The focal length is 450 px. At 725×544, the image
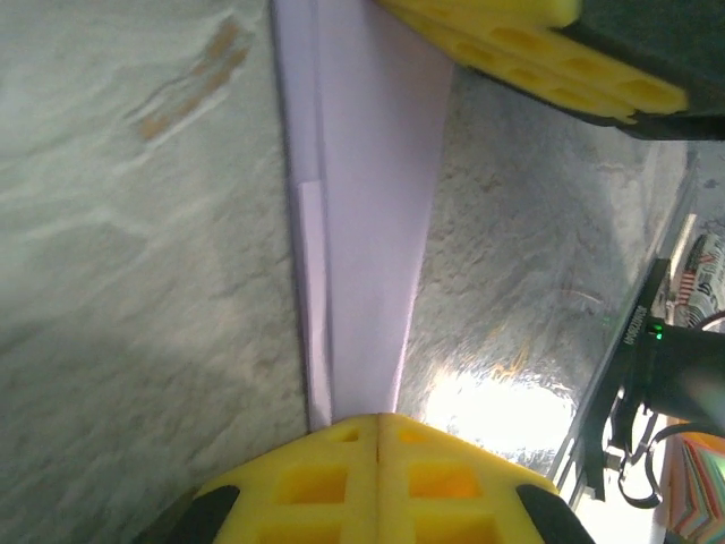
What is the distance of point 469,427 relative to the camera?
0.139m

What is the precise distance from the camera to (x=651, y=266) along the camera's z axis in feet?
1.159

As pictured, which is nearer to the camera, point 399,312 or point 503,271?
point 399,312

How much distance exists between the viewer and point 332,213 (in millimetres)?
84

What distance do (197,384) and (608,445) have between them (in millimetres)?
274

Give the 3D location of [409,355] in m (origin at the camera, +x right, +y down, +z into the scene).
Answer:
(0.010, 0.020, 0.110)

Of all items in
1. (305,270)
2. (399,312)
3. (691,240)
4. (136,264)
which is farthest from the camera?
(691,240)

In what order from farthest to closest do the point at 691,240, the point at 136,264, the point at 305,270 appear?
1. the point at 691,240
2. the point at 305,270
3. the point at 136,264

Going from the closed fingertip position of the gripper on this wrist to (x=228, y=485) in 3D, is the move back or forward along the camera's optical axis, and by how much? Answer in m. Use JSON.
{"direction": "back", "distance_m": 0.029}

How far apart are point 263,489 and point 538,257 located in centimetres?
13.5

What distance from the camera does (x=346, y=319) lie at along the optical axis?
0.298ft

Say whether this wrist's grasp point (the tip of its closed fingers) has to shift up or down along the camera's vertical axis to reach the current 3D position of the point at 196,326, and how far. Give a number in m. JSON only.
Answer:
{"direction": "up", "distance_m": 0.027}

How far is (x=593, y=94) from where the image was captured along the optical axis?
0.088 metres

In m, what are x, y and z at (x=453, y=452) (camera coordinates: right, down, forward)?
(0.014, 0.029, 0.072)

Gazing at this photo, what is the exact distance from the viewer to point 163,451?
65 millimetres

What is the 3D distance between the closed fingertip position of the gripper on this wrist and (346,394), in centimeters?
1.1

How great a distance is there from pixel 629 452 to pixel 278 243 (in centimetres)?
29.8

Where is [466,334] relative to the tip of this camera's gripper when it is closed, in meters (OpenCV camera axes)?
(0.027, -0.017, 0.037)

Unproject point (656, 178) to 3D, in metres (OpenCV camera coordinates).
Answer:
(0.214, -0.070, 0.326)

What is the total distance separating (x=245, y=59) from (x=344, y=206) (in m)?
0.031

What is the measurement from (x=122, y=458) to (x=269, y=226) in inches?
1.57

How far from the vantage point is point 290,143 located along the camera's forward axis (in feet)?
0.247

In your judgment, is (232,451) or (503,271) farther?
(503,271)

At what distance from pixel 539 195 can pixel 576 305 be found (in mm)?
75

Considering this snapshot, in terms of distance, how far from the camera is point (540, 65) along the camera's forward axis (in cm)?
8.2

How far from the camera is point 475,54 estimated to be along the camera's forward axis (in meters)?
0.093

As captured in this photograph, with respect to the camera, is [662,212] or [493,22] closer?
[493,22]
